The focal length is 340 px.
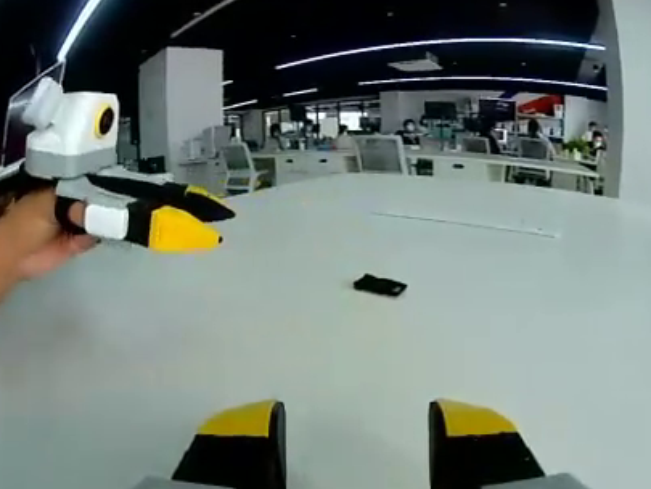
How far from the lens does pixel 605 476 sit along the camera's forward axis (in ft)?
0.258

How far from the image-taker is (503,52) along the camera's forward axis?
156.94 inches

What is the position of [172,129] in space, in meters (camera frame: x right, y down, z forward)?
(-2.151, -1.598, 4.220)

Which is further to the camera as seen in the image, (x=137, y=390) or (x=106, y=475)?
(x=137, y=390)

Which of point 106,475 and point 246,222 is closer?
point 106,475

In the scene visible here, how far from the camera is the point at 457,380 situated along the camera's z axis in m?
0.161

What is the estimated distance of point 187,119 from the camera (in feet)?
14.301

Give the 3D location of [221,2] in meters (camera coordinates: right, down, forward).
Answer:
(-1.272, -2.766, 3.047)

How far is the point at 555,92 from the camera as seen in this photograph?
4027 millimetres

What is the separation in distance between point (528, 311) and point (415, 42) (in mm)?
4936

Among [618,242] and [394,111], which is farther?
[394,111]

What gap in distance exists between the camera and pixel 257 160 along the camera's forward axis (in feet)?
11.722

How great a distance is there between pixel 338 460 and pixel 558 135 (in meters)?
5.645

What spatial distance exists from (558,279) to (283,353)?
25.5 centimetres

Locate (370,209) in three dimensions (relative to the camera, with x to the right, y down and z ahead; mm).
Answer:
(76, -59, 574)

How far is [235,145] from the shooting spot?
3481 millimetres

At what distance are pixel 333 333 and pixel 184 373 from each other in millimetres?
100

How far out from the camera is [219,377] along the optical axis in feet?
0.588

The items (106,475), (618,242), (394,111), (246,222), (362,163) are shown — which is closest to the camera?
(106,475)

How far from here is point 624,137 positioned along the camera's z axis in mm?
1587

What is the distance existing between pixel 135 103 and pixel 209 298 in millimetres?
5916

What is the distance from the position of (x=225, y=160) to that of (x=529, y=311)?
3.782 meters

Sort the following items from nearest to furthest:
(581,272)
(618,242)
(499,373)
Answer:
1. (499,373)
2. (581,272)
3. (618,242)
